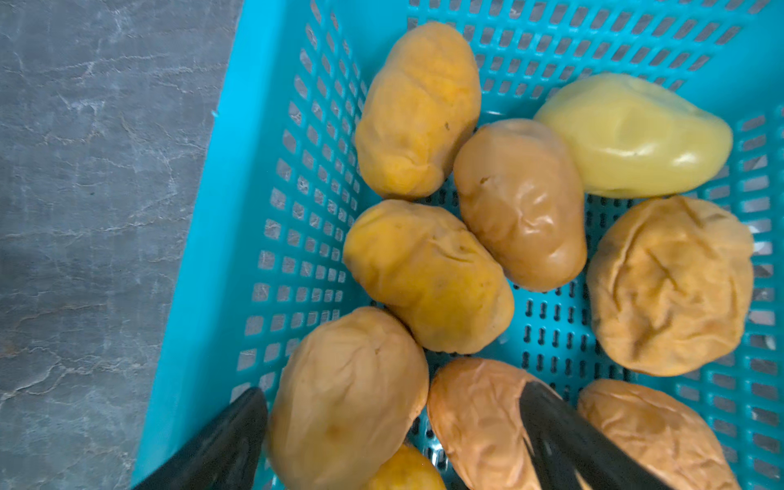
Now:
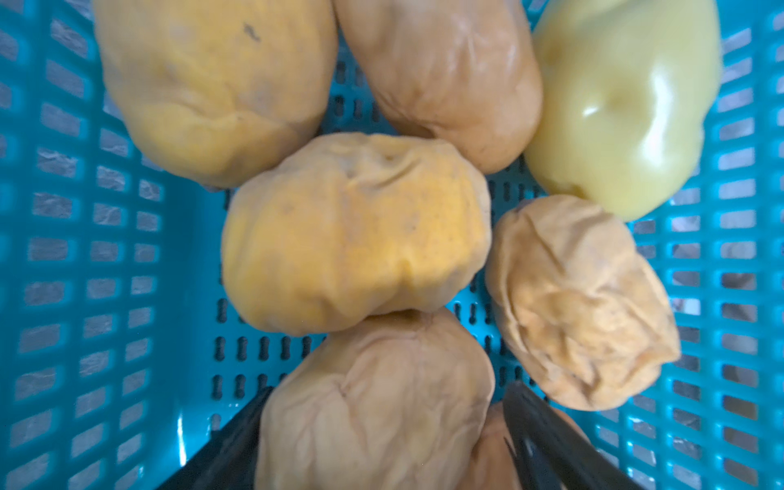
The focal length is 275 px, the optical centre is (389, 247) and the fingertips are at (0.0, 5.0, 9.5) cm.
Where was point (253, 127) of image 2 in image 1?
[431, 171]
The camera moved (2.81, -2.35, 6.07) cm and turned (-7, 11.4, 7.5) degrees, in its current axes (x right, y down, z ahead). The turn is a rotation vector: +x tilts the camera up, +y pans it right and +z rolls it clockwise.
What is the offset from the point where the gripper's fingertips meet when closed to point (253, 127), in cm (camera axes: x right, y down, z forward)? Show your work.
Match in image 1: (431, 171)
Lens distortion: small
Without the rotation = (431, 171) rotated by (7, -11.4, -7.5) degrees = (364, 133)
Shift in x = 364 - 253 = 111 px
Pixels from centre = 364 - 389 = -25 px
Depth = (focal length * move right - pixels from centre * move ahead) / shift = (275 * 2.81 - (-25) * 6.07) / 111 = (772.75 - (-151.75)) / 111 = 924.5 / 111 = 8.3 cm
Right of the camera ≈ -4.1 cm
Down from the camera ≈ -3.4 cm
From the fingertips = (right, down, depth) - fingertips = (-4.1, -3.4, 8.3) - (0.0, 5.0, 9.5) = (-4.1, -8.4, -1.2) cm
Between the fingers? no
